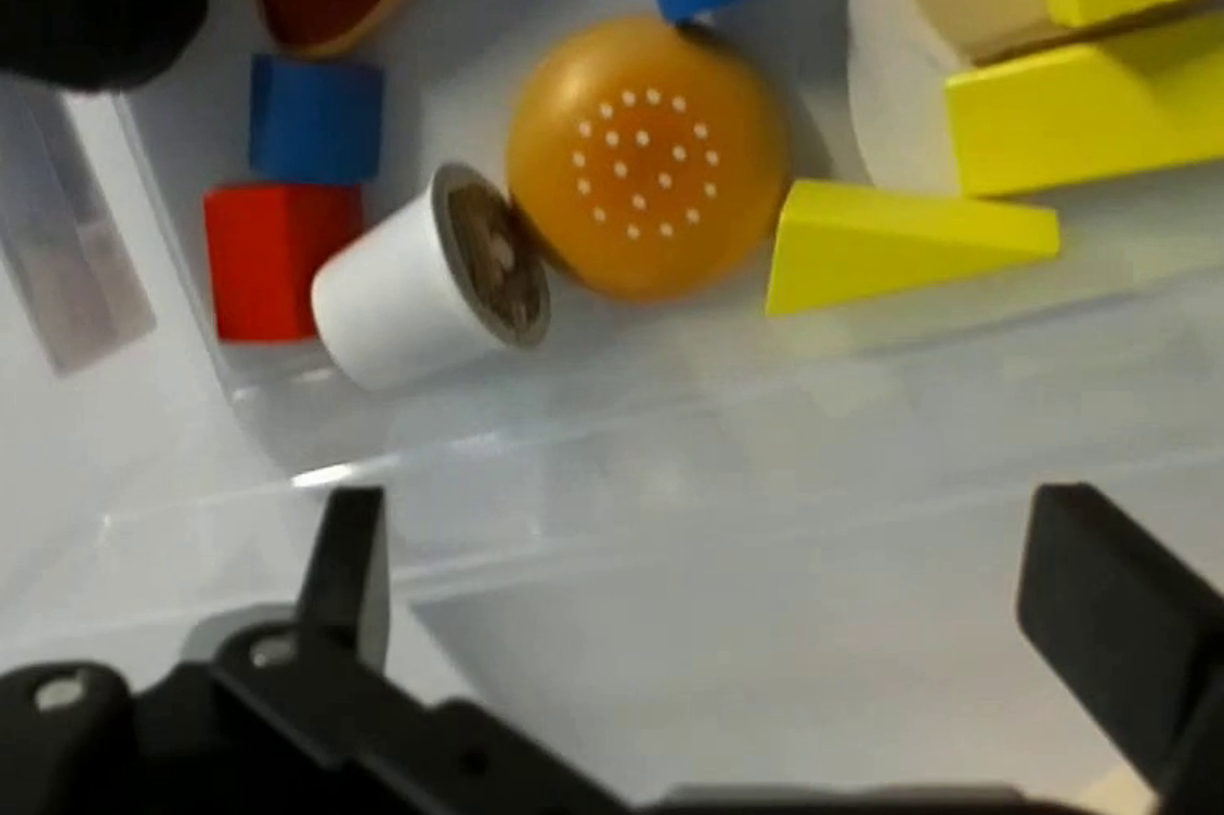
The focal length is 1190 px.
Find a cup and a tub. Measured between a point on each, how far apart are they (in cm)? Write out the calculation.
Cup: pixel (405, 291), depth: about 28.7 cm
Tub: pixel (710, 444), depth: about 32.6 cm
Offset across the image: about 9.0 cm
Depth offset = 32.6 - 28.7 = 3.9 cm
Total distance = sqrt(offset across the image^2 + depth offset^2) = sqrt(9.0^2 + 3.9^2) = 9.8 cm
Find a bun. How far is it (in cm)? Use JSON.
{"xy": [648, 159], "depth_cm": 27.5}
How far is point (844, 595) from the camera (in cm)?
33.1
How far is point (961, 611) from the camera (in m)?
0.323
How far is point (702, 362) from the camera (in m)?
0.319
